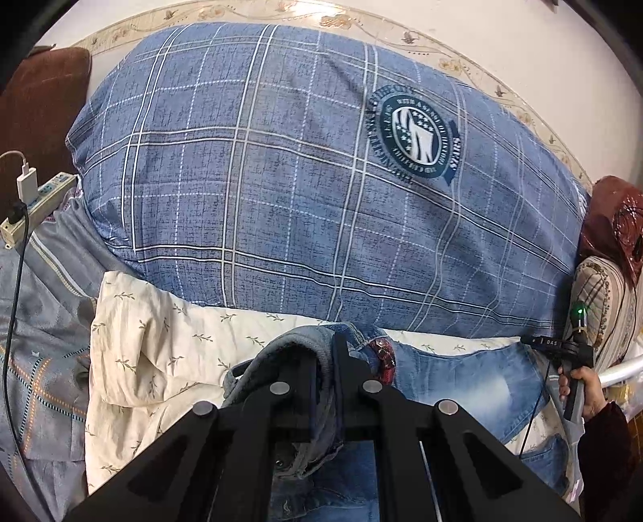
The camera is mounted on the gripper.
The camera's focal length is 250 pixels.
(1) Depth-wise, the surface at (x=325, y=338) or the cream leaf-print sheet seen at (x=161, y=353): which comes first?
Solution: the surface at (x=325, y=338)
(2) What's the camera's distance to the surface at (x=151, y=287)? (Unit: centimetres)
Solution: 24.8 cm
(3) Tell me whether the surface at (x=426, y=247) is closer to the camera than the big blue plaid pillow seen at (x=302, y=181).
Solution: no
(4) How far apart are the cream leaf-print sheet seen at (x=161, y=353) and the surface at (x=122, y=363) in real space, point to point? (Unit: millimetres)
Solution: 56 mm
